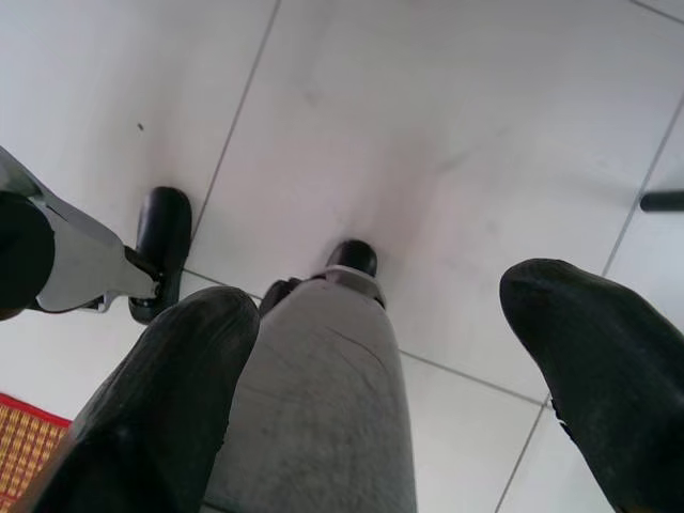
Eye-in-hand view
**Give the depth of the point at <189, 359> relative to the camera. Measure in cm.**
6.8 cm

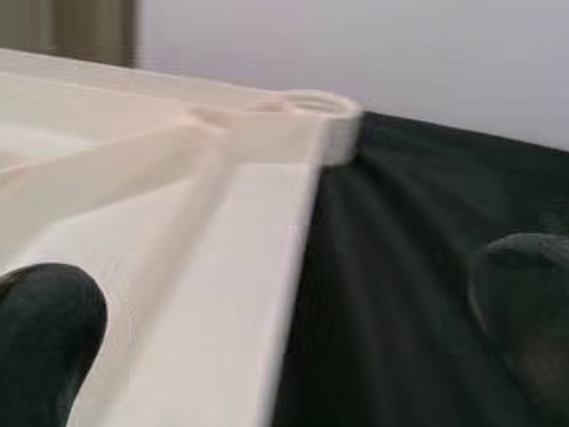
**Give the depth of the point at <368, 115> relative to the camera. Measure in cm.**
48.9 cm

